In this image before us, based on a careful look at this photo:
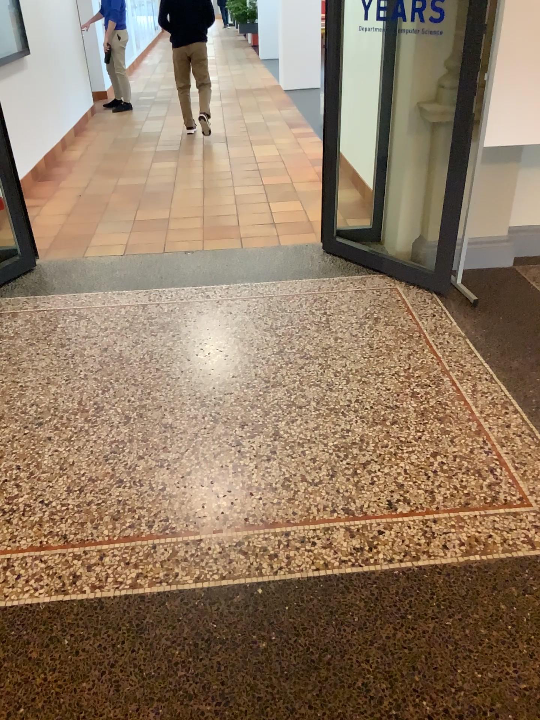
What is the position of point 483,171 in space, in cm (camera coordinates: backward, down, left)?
(-326, -99, -117)

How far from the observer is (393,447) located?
7.11ft

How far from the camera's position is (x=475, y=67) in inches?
103

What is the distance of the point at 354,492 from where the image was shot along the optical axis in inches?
77.9

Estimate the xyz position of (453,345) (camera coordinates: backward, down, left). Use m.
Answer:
(-2.76, -0.03, -0.85)

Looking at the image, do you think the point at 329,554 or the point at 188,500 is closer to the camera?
the point at 329,554

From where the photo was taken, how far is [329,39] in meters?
3.14

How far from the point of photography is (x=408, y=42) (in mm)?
2979

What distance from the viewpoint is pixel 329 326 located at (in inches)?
116

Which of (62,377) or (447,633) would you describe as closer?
(447,633)

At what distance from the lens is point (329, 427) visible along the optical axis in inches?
89.6

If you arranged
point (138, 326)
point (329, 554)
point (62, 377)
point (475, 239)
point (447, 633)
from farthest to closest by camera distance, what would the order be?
1. point (475, 239)
2. point (138, 326)
3. point (62, 377)
4. point (329, 554)
5. point (447, 633)

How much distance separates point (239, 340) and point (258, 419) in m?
0.63

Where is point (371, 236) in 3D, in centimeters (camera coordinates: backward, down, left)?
(-368, -71, -63)

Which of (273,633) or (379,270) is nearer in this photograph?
(273,633)

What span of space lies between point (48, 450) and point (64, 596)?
68 centimetres

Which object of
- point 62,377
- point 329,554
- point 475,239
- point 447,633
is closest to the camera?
point 447,633

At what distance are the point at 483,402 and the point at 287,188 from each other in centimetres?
304

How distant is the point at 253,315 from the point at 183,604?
5.60 ft

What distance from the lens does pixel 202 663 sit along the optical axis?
1.48 m

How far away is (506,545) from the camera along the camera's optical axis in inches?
69.6

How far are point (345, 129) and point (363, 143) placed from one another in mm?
202

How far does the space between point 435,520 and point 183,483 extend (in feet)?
2.74
